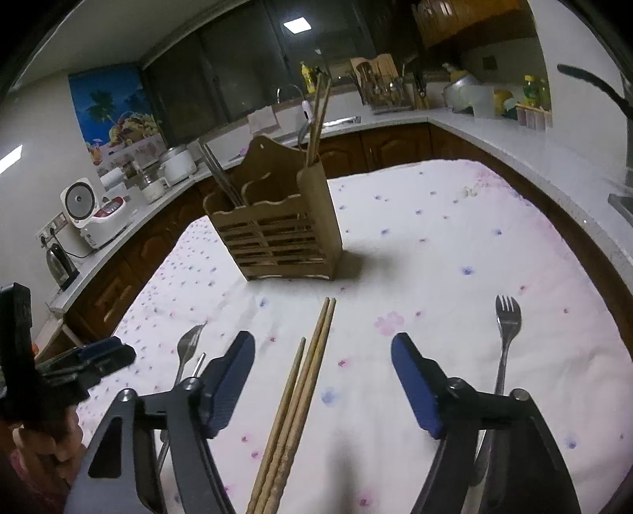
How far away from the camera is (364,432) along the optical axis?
15.5cm

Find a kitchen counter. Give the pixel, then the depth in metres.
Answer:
(395, 116), 1.089 metres

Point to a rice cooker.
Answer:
(94, 213)

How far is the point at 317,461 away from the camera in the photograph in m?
0.145

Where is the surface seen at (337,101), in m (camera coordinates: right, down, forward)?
(0.111, -1.170, 1.385)

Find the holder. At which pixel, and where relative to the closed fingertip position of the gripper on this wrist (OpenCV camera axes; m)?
(277, 229), offset (-0.053, -0.085, 0.151)

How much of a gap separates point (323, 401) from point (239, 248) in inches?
8.81

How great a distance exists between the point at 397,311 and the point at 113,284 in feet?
3.794

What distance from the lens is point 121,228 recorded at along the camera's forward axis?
948 mm

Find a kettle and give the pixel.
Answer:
(59,261)

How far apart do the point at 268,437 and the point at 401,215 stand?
13.90 inches

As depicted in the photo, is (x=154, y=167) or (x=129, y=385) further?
(x=154, y=167)

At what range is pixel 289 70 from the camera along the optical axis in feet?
4.538

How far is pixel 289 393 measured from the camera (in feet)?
0.653

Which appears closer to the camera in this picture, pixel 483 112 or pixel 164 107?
pixel 483 112

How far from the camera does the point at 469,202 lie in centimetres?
34.6

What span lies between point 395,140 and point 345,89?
2.207ft

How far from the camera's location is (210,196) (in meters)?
0.287

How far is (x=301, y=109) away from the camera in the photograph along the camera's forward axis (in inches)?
57.23

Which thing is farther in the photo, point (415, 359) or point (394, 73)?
point (394, 73)

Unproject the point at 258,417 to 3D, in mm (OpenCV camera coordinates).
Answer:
(-57, 132, 186)
